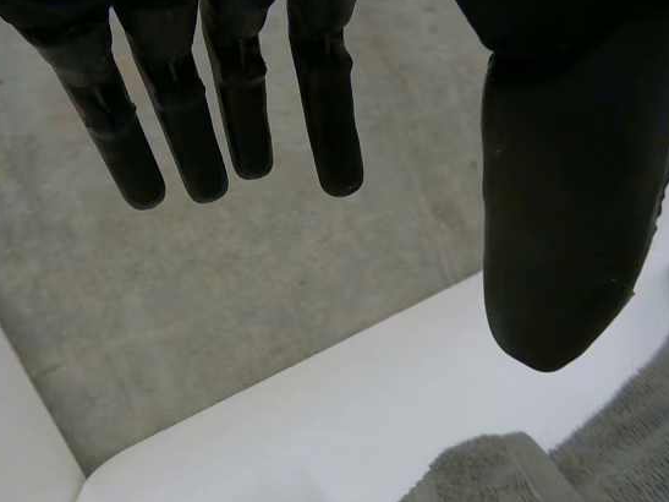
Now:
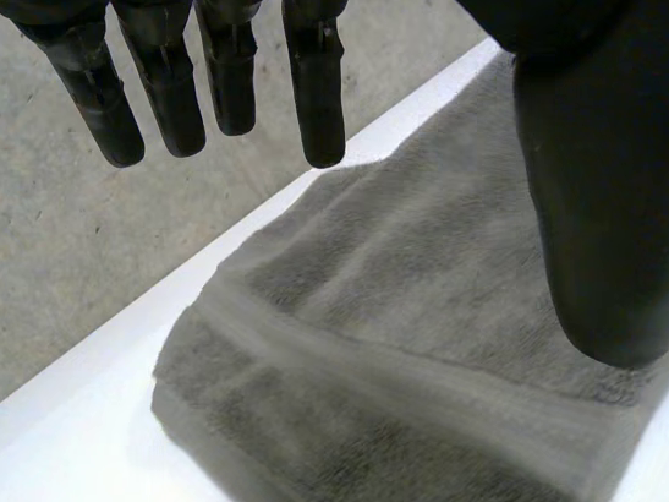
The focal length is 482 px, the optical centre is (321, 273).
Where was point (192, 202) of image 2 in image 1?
[386, 274]
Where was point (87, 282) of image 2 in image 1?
[282, 328]
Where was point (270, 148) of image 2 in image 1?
[465, 237]
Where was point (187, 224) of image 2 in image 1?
[377, 294]
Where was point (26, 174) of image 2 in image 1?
[259, 225]
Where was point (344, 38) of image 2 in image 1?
hidden
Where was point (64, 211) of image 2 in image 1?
[279, 261]
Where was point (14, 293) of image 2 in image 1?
[222, 324]
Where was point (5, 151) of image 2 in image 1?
[249, 203]
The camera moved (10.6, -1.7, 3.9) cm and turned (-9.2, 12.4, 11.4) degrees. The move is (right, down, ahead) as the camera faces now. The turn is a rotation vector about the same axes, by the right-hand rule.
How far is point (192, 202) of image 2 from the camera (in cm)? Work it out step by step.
Match in image 1: (386, 274)
Lens distortion: small
Without the rotation = (386, 274) rotated by (9.2, -12.4, -11.4) degrees = (273, 194)
Shift in x = 273 − 192 = 81 px
Pixels from centre = 273 − 321 = -48 px
Depth = (focal length × move right − pixels from centre × move ahead) / shift = (482 × 10.6 − (-48) × 3.9) / 81 = (5109.2 − (-187.2)) / 81 = 5296.4 / 81 = 65.4 cm
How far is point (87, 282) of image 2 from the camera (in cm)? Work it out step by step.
Match in image 1: (282, 328)
Lens distortion: small
Without the rotation = (282, 328) rotated by (9.2, -12.4, -11.4) degrees = (179, 269)
Shift in x = 179 − 87 = 92 px
Pixels from centre = 179 − 321 = -142 px
Depth = (focal length × move right − pixels from centre × move ahead) / shift = (482 × 10.6 − (-142) × 3.9) / 92 = (5109.2 − (-553.8)) / 92 = 5663 / 92 = 61.6 cm
